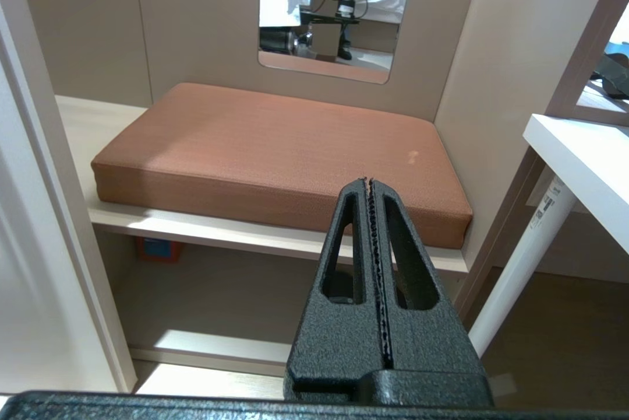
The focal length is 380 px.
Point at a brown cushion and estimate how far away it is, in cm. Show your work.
Pixel: (282, 140)
Endpoints: (116, 136), (464, 192)
Size in the image = sqrt((464 - 116)^2 + (192 - 136)^2) = 352 px
True size: about 66.9 cm
Depth = focal length * true size / size in the image = 380 * 66.9 / 352 = 72.2 cm
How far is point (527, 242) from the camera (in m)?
0.554
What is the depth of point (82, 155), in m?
0.789
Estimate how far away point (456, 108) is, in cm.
86.2
